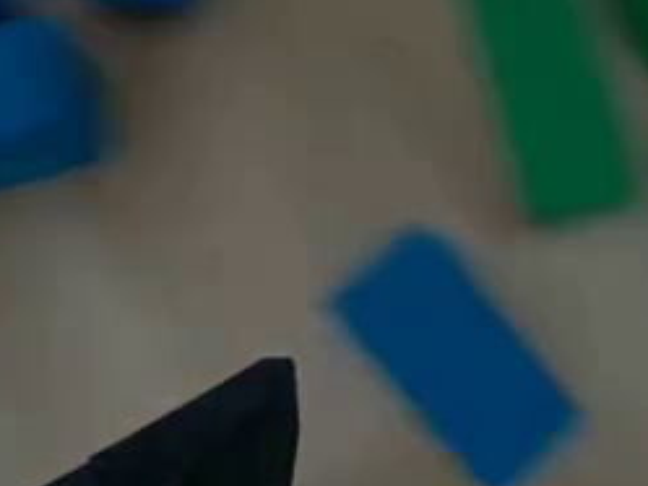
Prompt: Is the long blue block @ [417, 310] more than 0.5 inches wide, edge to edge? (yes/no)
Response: Yes.

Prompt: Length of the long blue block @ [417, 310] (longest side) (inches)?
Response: Approx. 2.5 inches.

